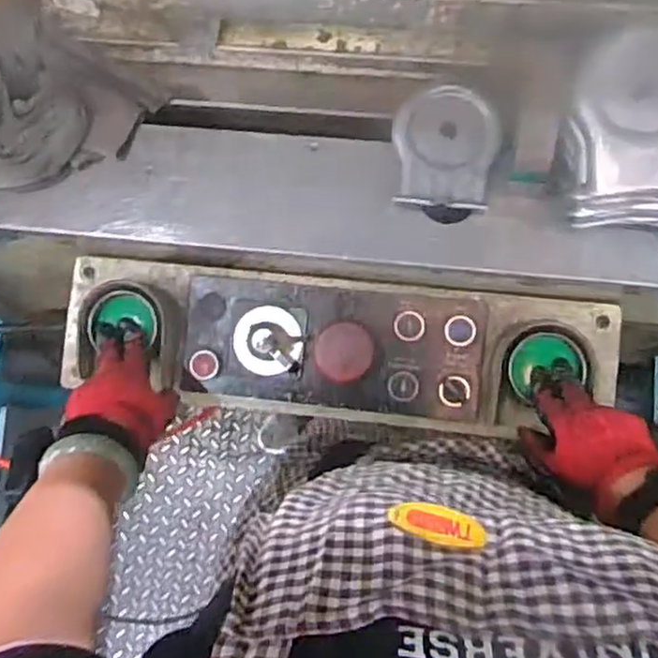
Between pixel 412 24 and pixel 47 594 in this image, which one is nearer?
pixel 47 594

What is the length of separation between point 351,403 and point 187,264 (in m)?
0.21

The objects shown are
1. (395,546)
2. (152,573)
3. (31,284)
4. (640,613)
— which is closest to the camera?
(640,613)

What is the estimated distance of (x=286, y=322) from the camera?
2.301ft

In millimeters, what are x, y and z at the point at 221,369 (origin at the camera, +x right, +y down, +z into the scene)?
(-106, 40, 700)

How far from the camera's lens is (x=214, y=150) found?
65.9cm

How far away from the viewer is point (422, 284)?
27.05 inches

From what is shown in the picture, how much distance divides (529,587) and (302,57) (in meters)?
0.51

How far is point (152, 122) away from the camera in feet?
2.17

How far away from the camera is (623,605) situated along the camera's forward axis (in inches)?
11.32

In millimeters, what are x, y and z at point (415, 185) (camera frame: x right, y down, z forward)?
(77, -128, 628)

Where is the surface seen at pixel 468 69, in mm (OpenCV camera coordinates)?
(128, -238, 650)

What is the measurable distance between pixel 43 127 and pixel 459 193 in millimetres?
385

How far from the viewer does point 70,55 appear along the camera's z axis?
667mm

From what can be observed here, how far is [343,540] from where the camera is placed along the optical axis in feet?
1.07

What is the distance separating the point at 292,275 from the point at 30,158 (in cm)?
26.4

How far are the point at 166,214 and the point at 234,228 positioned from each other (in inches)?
2.64

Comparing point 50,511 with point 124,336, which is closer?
point 50,511

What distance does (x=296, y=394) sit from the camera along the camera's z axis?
0.70 meters

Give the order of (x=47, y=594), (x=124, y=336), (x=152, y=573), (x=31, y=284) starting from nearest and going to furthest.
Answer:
(x=47, y=594)
(x=124, y=336)
(x=152, y=573)
(x=31, y=284)

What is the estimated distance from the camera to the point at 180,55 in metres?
0.67

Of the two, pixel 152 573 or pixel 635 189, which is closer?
pixel 635 189

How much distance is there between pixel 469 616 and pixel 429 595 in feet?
0.06
